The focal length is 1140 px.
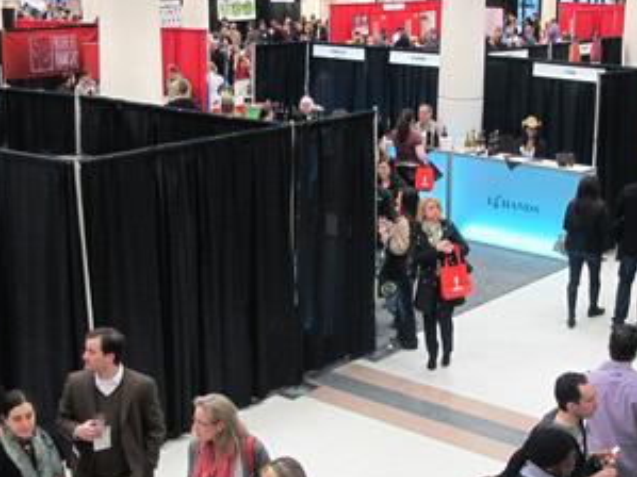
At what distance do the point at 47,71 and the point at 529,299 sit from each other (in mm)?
7797

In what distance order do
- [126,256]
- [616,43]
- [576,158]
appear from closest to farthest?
[126,256]
[576,158]
[616,43]

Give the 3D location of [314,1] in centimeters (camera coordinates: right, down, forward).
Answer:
(-11, -706, 3469)

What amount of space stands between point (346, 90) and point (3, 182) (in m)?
9.09

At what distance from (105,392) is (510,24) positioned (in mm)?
23784

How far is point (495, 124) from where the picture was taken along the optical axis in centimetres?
1382

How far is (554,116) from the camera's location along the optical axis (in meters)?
13.1

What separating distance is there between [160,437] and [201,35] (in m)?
9.34

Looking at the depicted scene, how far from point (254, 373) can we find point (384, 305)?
229cm

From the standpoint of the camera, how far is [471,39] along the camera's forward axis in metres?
12.6

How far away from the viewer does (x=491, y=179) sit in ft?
39.6

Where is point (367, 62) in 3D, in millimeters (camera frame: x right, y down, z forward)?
(642, -2275, 15034)

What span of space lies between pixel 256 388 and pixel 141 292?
4.28 ft

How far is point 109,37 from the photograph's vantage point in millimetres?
10436

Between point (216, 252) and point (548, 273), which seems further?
point (548, 273)

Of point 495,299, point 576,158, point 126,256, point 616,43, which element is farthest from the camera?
point 616,43

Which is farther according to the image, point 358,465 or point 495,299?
point 495,299

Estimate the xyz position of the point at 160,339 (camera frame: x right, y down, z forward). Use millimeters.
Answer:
(-969, 624, 7059)

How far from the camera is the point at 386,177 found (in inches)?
387

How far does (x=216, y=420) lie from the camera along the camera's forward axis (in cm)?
437

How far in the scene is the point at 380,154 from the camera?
36.4 ft

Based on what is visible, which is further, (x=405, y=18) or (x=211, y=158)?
(x=405, y=18)

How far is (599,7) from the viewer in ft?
67.1
